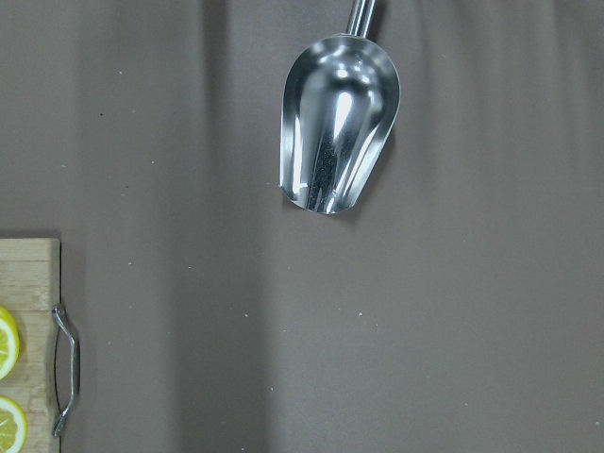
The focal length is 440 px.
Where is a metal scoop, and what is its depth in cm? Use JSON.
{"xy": [341, 98], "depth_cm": 36.2}
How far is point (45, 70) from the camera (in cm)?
40.5
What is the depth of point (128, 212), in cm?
39.5
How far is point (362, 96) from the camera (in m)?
0.359
